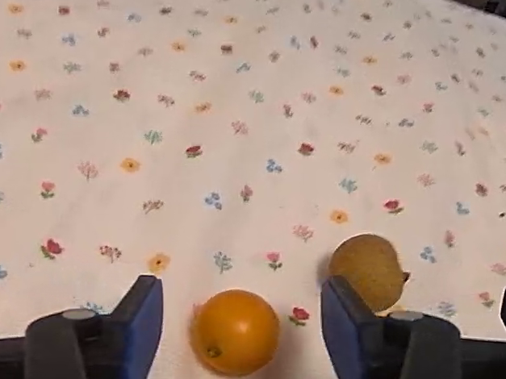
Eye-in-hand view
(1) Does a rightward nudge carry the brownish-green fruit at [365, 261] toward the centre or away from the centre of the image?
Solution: Away from the centre.
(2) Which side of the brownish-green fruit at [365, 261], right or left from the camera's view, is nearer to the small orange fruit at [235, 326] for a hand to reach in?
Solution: Left.
